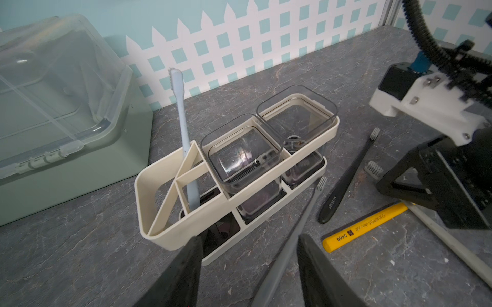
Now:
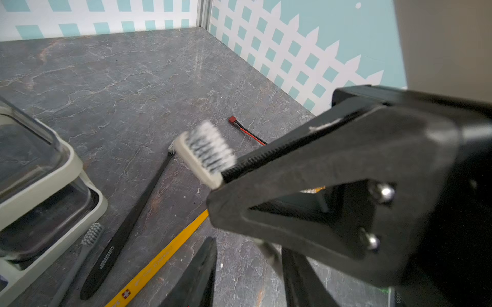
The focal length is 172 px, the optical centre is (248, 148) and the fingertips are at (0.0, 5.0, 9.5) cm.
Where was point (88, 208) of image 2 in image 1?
[319, 166]
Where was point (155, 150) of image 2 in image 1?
[355, 136]
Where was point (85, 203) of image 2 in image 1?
[318, 162]
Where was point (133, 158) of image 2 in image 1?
[338, 140]
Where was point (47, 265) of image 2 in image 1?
[298, 193]
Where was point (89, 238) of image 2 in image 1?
[322, 185]
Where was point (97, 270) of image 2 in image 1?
[327, 208]
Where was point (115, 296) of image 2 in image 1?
[342, 230]
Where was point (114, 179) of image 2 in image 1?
[327, 152]
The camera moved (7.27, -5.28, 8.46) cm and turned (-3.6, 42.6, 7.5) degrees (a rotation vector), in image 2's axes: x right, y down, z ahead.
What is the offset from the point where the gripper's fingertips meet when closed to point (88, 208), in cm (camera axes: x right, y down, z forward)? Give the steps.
Match in image 1: (319, 166)
Lens distortion: small
Without the rotation = (319, 166) rotated by (3.6, -42.6, -7.5) degrees = (186, 154)
Parallax in x = 186 − 88 = 98 px
Pixels from centre = 186 − 248 = -62 px
Depth = (focal length × move right − pixels from centre × move ahead) / parallax = (172 × 7.27 − (-62) × 8.46) / 98 = (1250.44 − (-524.52)) / 98 = 1774.96 / 98 = 18.1 cm
Right of the camera ≈ -16.9 cm
Down from the camera ≈ 5.9 cm
Offset = (right, down, depth) − fingertips = (-16.9, 5.9, 18.1) − (0.0, 5.0, 9.5) = (-16.9, 0.9, 8.6) cm
Between the fingers? no
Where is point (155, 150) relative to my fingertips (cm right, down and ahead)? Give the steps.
Match in image 1: (355, 136)
Lens distortion: small
Without the rotation = (355, 136) rotated by (3.6, -42.6, -7.5) degrees = (213, 123)
Parallax in x = 213 − 155 = 58 px
Pixels from centre = 213 − 248 = -35 px
Depth = (focal length × move right − pixels from centre × move ahead) / parallax = (172 × 7.27 − (-35) × 8.46) / 58 = (1250.44 − (-296.1)) / 58 = 1546.54 / 58 = 26.7 cm
Right of the camera = (x − centre x) × depth / focal length = (155 − 248) × 26.7 / 172 = -14.4 cm
Down from the camera = (y − centre y) × depth / focal length = (150 − 148) × 26.7 / 172 = 0.3 cm
Offset = (right, down, depth) − fingertips = (-14.4, 0.3, 26.7) − (0.0, 5.0, 9.5) = (-14.4, -4.7, 17.2) cm
Between the fingers? no
